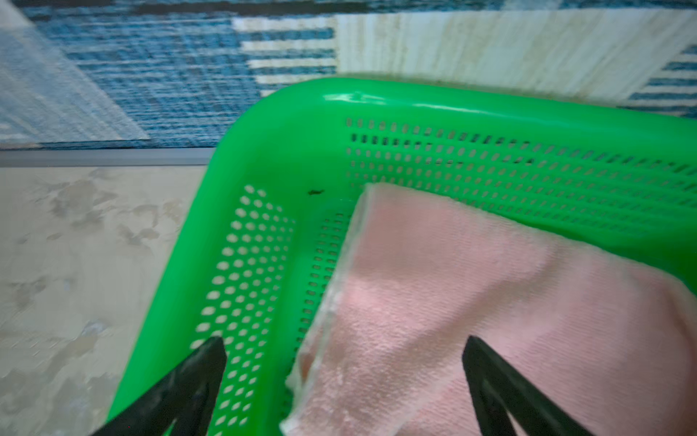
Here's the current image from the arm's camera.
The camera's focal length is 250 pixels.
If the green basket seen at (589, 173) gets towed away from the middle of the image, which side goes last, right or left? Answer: Left.
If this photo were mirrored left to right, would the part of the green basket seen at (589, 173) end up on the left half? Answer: Yes.
